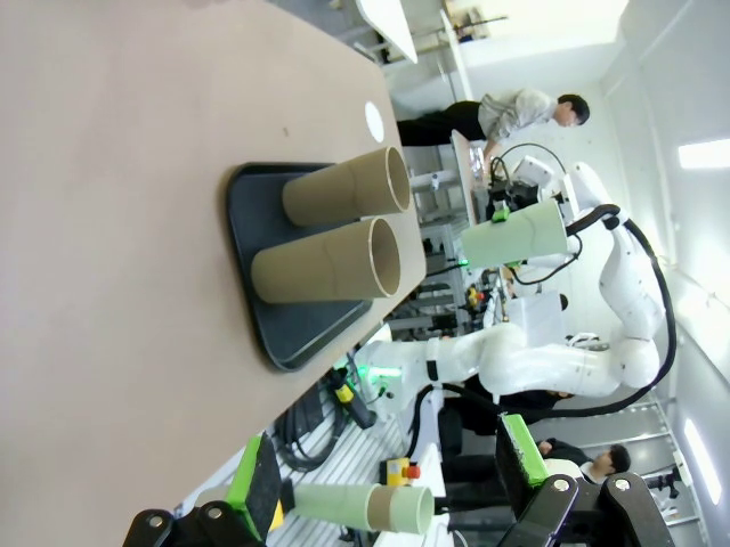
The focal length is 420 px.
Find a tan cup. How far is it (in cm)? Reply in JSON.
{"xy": [368, 185], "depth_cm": 48.2}
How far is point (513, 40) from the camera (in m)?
3.324
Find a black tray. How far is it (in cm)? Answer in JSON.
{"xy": [292, 331], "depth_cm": 53.3}
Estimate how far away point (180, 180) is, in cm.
38.8
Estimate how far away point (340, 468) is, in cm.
86.1
